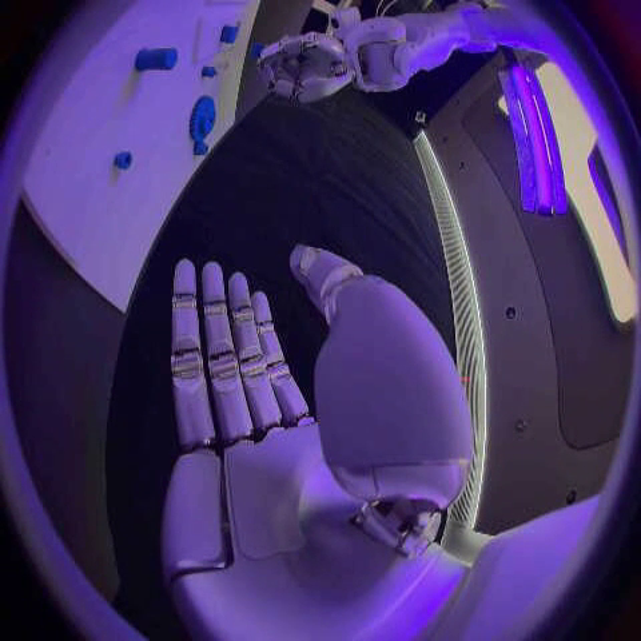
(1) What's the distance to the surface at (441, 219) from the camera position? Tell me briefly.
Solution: The range from the camera to the surface at (441, 219) is 1.631 metres.
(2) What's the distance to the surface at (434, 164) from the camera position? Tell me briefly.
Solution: The range from the camera to the surface at (434, 164) is 1.649 metres.
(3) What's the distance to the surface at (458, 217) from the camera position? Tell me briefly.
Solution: The range from the camera to the surface at (458, 217) is 1.427 metres.
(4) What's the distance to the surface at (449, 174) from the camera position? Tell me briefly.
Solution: The range from the camera to the surface at (449, 174) is 1.479 metres.
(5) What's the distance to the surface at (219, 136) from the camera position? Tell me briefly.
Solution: The range from the camera to the surface at (219, 136) is 0.258 metres.
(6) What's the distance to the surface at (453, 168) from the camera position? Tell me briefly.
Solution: The range from the camera to the surface at (453, 168) is 1.422 metres.
